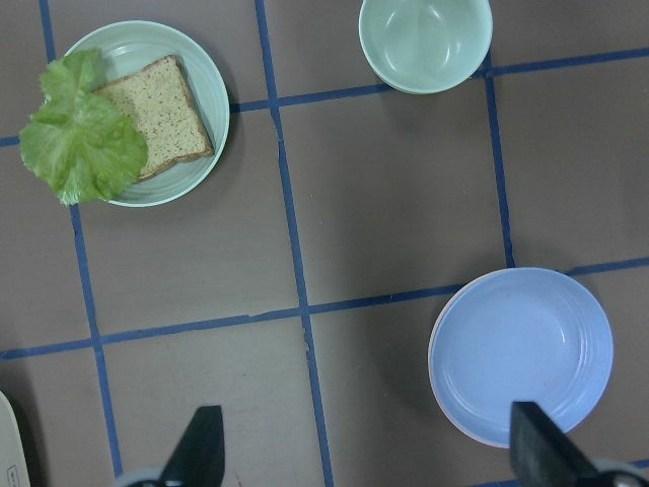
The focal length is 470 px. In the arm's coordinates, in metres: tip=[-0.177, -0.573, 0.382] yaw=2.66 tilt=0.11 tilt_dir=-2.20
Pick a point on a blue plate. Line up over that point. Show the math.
Blue plate: pixel (523, 334)
Spot straight below the gripper: (336, 295)
Error right in the picture ≈ 0.213 m
Error up in the picture ≈ -0.050 m
Picture right, in the arm's axes = (cos(yaw), sin(yaw)) = (cos(2.66), sin(2.66)) = (-0.886, 0.463)
Picture up, in the arm's axes = (-sin(yaw), cos(yaw)) = (-0.463, -0.886)
Move = error right × picture right + error up × picture up = 0.213 × (-0.886, 0.463) + (-0.050) × (-0.463, -0.886) = (-0.166, 0.143) m
New position = tip + move = (-0.177, -0.573) + (-0.166, 0.143) = (-0.343, -0.430) m
Length of the move = √((-0.166)² + 0.143²) = 0.219 m
Lined up to begin with (within 0.02 m)? 0.219 ≥ 0.02, so no
